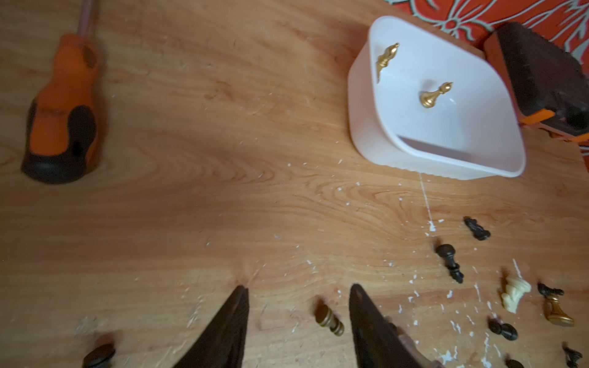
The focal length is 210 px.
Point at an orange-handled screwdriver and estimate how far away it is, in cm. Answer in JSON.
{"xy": [63, 108], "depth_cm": 13.8}
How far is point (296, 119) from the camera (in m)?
0.24
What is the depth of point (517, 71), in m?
0.39
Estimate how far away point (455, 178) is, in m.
0.29
